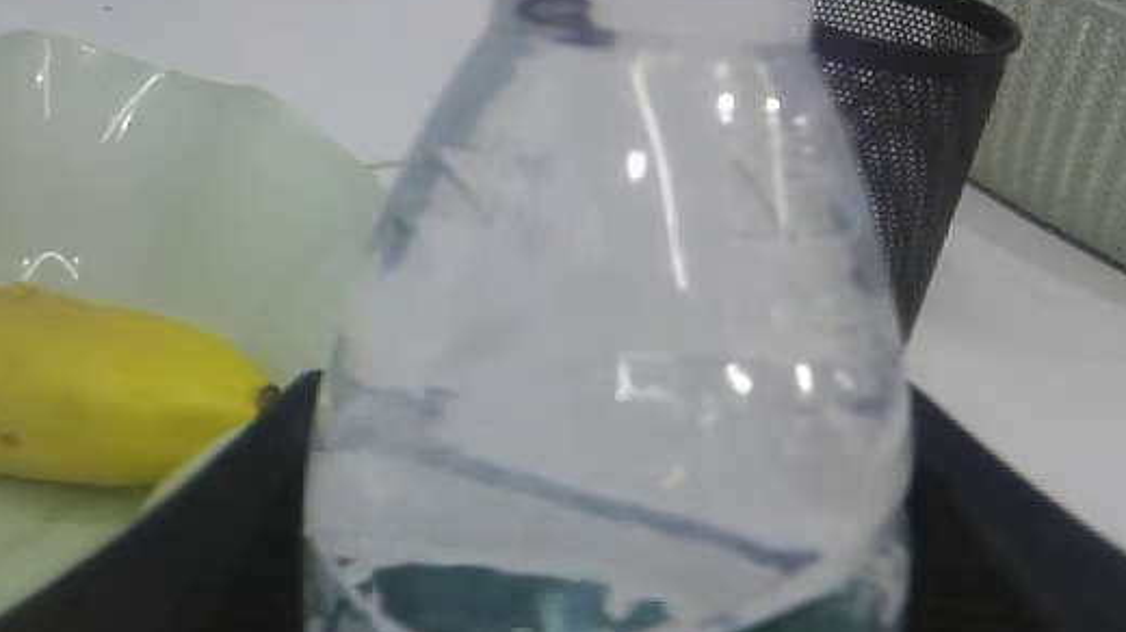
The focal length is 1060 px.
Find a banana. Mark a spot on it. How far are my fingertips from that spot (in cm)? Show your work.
Where the fingertips would meet: pixel (601, 457), depth: about 12.0 cm
Banana: pixel (14, 379), depth: about 22.1 cm
Ahead = object depth - fingertip depth = 22.1 - 12.0 = 10.1 cm
Right of the fingertips: about -11.9 cm
Down from the fingertips: about 1.0 cm
Straight-line distance = sqrt(ahead^2 + right^2 + down^2) = sqrt(10.1^2 + (-11.9)^2 + 1.0^2) = 15.6 cm
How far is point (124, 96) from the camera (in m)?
0.27
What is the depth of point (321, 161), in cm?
25.4
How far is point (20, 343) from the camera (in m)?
0.23
